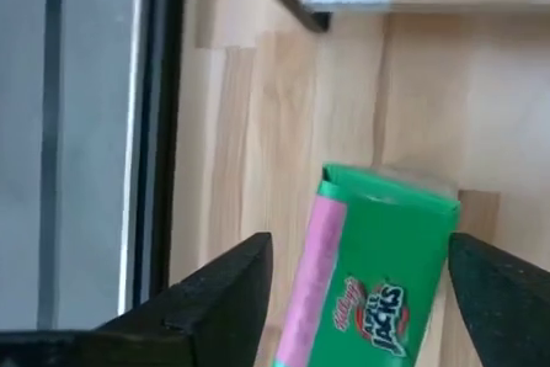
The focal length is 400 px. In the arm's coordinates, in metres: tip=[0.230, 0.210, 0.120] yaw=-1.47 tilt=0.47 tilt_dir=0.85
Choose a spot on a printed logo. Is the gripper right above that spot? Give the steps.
Printed logo: at (380, 318)
Where the gripper would land: (365, 247)
Error right in the picture ≈ 0.004 m
Error up in the picture ≈ -0.020 m
Picture right, in the arm's axes = (cos(yaw), sin(yaw)) = (cos(-1.47), sin(-1.47)) = (0.101, -0.995)
Picture up, in the arm's axes = (-sin(yaw), cos(yaw)) = (0.995, 0.101)
Move = error right × picture right + error up × picture up = 0.004 × (0.101, -0.995) + (-0.020) × (0.995, 0.101) = (-0.019, -0.006) m
Target = tip + move = (0.230, 0.210) + (-0.019, -0.006) = (0.211, 0.204) m
Length of the move = √((-0.019)² + (-0.006)²) = 0.01992 m
Lined up (within 0.02 m)? 0.01992 < 0.02, so yes
